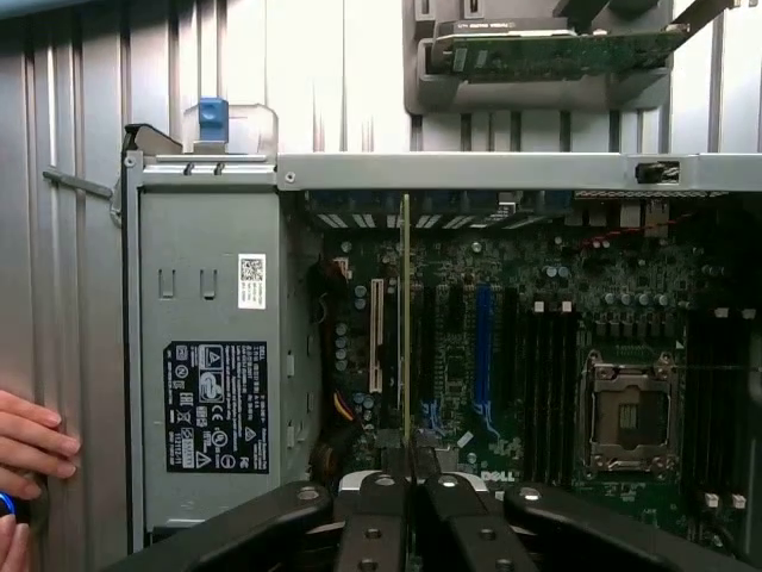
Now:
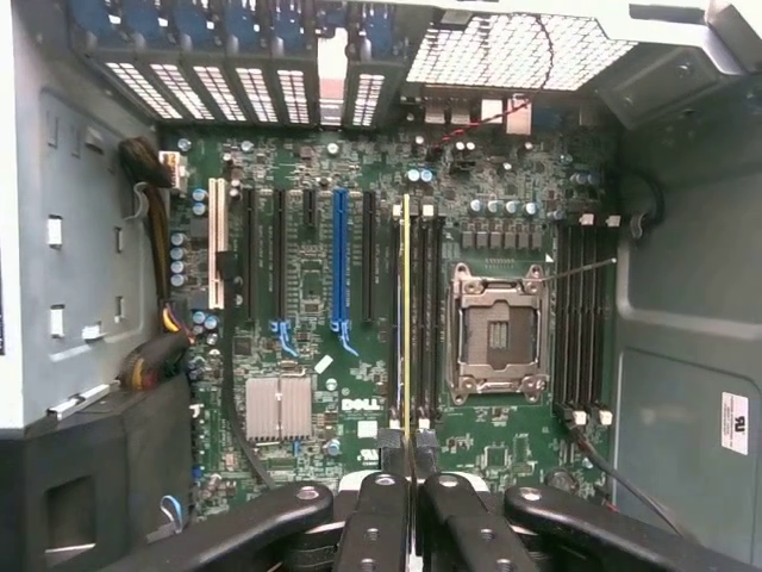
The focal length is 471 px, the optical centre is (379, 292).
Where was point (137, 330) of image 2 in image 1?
[315, 416]
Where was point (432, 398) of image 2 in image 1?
[564, 473]
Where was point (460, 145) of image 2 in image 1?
[596, 244]
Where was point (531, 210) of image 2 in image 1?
[663, 301]
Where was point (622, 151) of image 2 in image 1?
[756, 243]
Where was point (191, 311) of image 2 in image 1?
[352, 393]
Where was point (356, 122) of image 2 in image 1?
[503, 228]
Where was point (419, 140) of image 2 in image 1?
[558, 240]
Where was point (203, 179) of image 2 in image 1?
[361, 276]
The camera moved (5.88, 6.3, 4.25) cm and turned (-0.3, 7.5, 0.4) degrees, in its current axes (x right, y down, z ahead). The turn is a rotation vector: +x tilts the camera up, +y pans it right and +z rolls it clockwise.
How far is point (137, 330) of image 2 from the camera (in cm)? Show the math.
Match in image 1: (315, 416)
Lens distortion: small
Corrected for the turn = (315, 416) rotated by (0.3, -7.5, -0.4) degrees = (252, 417)
Shift in x = 252 - 137 = 115 px
Pixels from centre = 252 - 379 = -127 px
Depth = (focal length * move right - pixels from centre * move ahead) / shift = (471 * 5.88 - (-127) * 4.25) / 115 = (2769.48 - (-539.75)) / 115 = 3309.23 / 115 = 28.8 cm
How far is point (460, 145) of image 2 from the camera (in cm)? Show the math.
Match in image 1: (596, 244)
Lens distortion: small
Corrected for the turn = (596, 244) rotated by (0.3, -7.5, -0.4) degrees = (525, 243)
Shift in y = 243 - 145 = 98 px
Pixels from centre = 243 - 292 = -49 px
Depth = (focal length * move down - pixels from centre * move ahead) / shift = (471 * 6.3 - (-49) * 4.25) / 98 = (2967.3 - (-208.25)) / 98 = 3175.55 / 98 = 32.4 cm
